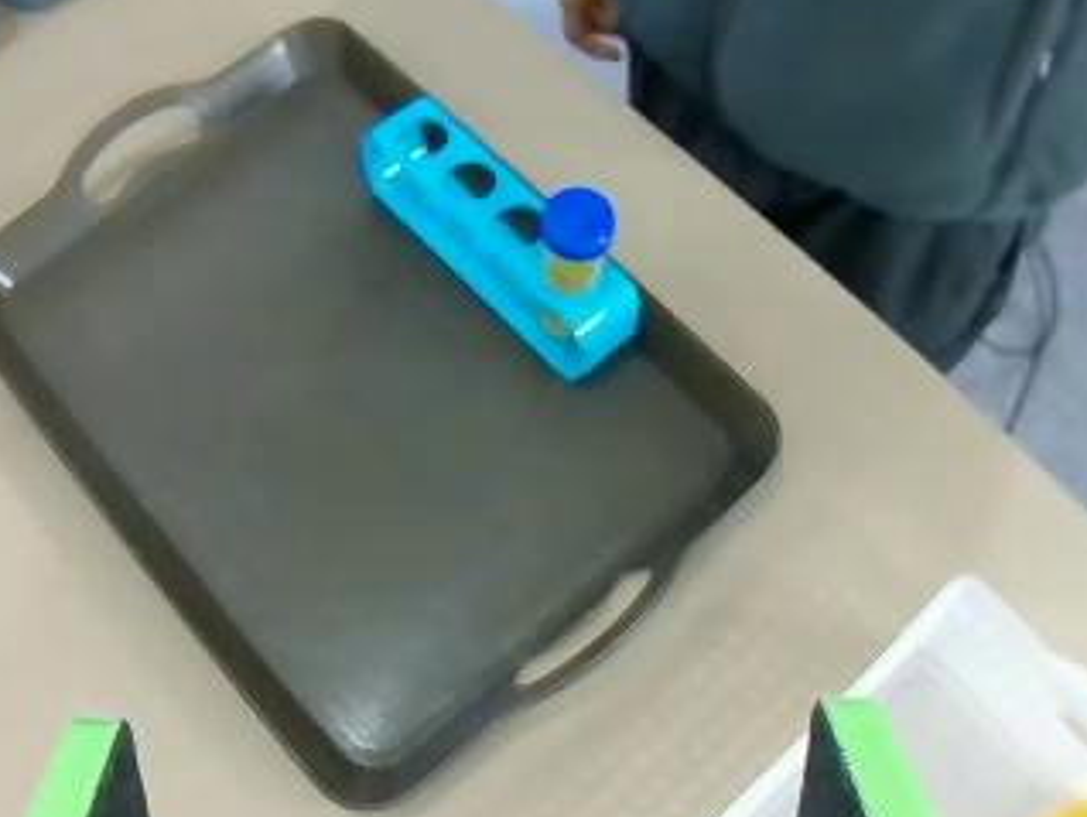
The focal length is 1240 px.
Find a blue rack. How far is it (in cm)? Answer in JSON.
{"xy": [473, 210], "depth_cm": 62.5}
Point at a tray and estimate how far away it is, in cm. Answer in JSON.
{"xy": [405, 524], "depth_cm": 61.4}
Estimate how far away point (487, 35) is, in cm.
75.1
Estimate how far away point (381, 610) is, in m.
0.597
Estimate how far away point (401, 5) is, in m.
0.766
